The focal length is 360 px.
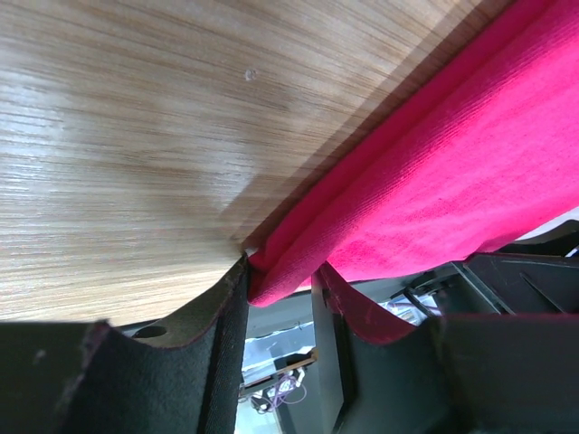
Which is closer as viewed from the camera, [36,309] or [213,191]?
[213,191]

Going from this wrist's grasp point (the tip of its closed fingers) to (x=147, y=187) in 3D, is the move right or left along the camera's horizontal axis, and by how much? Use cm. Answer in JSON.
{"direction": "left", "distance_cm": 2.9}

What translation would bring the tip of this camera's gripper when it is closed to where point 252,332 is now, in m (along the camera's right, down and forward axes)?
(-0.029, 0.079, 0.156)

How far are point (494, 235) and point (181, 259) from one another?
19.1 cm

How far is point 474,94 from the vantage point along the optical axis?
0.077m

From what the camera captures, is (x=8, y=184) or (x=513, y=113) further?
(x=513, y=113)

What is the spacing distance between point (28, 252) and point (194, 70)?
0.067m

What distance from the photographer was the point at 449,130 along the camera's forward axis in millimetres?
83

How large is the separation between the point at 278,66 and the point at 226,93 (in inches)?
0.41

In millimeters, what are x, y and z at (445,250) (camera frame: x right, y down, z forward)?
(91, 19, 209)

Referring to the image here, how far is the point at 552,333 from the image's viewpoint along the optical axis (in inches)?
1.32

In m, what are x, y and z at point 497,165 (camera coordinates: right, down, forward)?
(0.077, -0.020, 0.132)

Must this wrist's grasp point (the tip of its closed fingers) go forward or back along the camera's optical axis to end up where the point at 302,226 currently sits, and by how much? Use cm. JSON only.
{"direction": "back", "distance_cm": 3.3}

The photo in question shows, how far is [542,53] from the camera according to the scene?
0.070m

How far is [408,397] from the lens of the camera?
0.135ft

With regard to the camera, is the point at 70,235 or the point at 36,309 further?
the point at 36,309

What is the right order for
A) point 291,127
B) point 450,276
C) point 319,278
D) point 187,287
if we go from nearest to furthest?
1. point 291,127
2. point 319,278
3. point 187,287
4. point 450,276

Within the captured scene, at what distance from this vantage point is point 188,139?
2.85 inches

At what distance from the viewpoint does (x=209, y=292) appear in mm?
102

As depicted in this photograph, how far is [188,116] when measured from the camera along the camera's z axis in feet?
0.218

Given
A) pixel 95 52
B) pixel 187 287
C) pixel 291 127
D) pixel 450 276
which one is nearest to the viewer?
pixel 95 52

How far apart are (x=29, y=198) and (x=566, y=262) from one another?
0.290 meters

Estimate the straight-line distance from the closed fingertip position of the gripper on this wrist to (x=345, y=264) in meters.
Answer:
0.032

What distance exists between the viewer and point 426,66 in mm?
78

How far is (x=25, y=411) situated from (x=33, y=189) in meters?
0.054

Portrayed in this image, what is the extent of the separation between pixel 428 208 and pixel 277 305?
144mm

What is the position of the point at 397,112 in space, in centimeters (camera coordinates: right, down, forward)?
(2.6, -2.6, 8.6)
